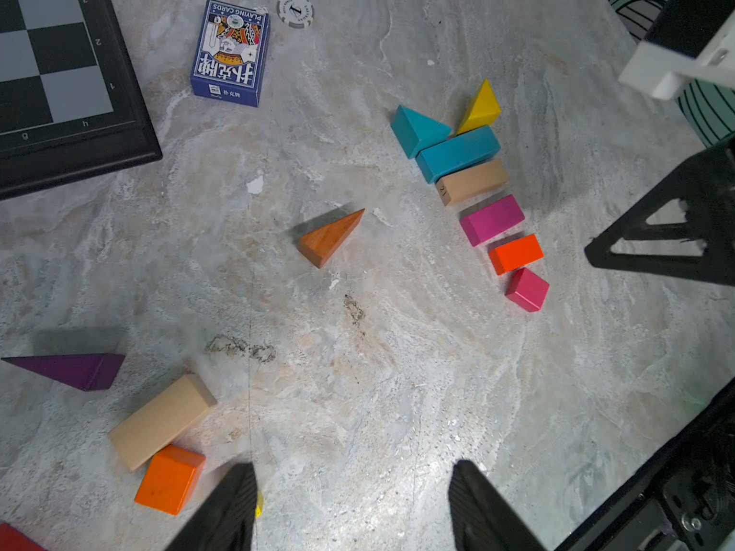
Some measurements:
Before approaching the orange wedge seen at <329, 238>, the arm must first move 17 mm left and 5 mm up.
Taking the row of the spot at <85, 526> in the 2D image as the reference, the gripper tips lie above it.
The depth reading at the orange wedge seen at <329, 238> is 267 mm.
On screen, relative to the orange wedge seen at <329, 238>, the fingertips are lower.
